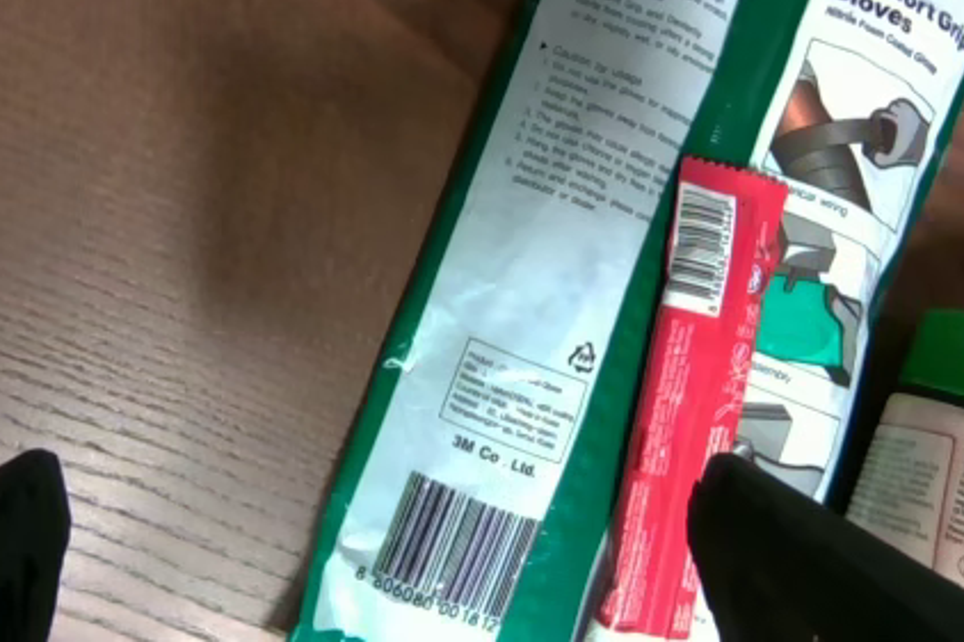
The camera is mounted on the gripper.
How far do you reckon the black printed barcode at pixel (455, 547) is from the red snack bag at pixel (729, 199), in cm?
11.6 centimetres
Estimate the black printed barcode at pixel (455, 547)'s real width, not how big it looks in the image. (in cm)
3.5 centimetres
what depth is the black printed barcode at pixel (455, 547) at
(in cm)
19.2 centimetres
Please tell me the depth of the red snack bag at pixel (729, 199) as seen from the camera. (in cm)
19.6 centimetres
